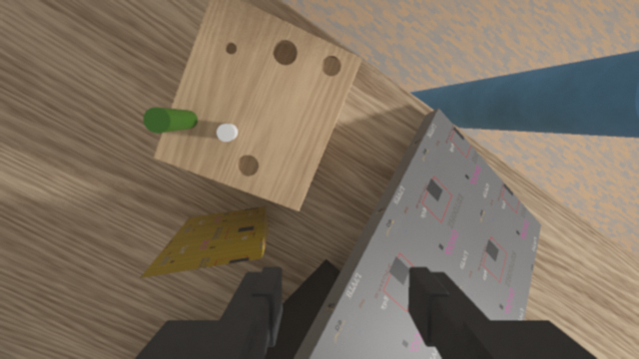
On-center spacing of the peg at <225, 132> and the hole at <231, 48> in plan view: 0.05 m
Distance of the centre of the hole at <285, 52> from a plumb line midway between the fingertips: 0.11 m
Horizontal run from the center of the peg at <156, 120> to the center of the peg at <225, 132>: 0.03 m
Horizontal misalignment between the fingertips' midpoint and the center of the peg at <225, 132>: 0.08 m
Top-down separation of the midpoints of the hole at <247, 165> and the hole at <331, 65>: 0.09 m
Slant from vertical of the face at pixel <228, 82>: 90°
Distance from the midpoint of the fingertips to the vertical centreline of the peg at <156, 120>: 0.10 m
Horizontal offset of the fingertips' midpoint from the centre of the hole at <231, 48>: 0.12 m
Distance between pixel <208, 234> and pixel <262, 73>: 0.12 m
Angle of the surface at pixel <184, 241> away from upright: 0°
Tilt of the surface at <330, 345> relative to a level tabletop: 35°
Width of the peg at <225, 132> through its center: 0.01 m
